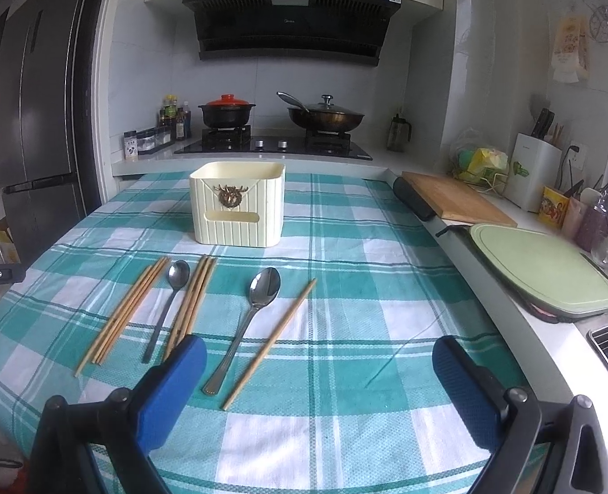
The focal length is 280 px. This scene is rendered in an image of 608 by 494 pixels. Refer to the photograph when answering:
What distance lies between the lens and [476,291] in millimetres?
367

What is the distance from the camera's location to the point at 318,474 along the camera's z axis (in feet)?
0.55

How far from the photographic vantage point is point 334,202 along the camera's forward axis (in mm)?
697

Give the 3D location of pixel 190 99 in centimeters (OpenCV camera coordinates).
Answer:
(-61.7, -79.5, 123.1)

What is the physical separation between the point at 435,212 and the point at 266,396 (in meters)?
0.48

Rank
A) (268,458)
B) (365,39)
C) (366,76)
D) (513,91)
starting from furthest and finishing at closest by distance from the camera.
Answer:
(366,76) > (365,39) > (513,91) > (268,458)

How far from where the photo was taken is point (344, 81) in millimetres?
1210

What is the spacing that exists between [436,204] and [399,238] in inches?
4.31

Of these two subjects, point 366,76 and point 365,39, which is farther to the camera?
point 366,76

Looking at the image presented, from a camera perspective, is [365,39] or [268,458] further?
[365,39]

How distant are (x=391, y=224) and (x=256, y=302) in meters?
0.39

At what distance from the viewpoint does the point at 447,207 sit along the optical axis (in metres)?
0.51

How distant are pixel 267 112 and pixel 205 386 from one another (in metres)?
1.35

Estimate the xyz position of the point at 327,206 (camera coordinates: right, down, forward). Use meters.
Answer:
(0.058, -0.101, 0.674)

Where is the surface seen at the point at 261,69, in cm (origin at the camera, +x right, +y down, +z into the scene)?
(-23.0, -90.8, 117.8)

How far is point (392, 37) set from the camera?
1068 mm

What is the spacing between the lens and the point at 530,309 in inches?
10.16

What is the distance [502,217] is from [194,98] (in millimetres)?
1469

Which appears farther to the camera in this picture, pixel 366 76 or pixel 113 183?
pixel 366 76

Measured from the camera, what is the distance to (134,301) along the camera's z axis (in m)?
0.33

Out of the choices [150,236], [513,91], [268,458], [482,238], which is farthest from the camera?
[513,91]

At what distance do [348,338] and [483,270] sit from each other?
0.23 meters

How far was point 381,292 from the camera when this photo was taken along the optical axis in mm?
392
